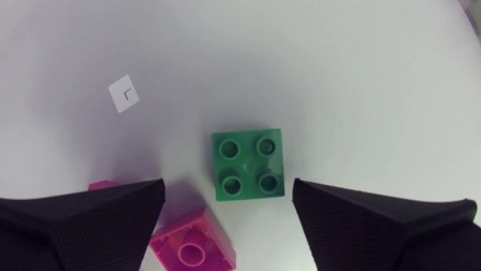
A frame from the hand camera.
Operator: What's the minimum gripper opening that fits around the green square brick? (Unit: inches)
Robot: 1.2 inches
